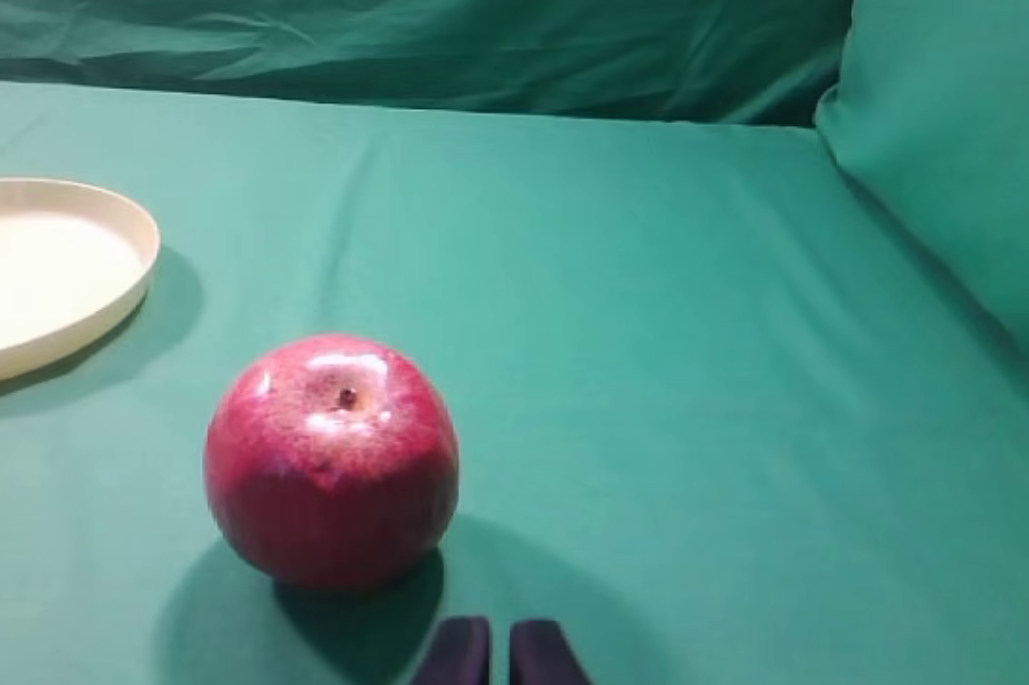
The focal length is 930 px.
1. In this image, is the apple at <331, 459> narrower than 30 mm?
No.
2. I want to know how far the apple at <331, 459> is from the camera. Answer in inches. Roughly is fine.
10 in.
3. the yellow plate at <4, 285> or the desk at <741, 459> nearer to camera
The desk.
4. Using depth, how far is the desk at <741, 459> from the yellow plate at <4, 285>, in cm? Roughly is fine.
35 cm.
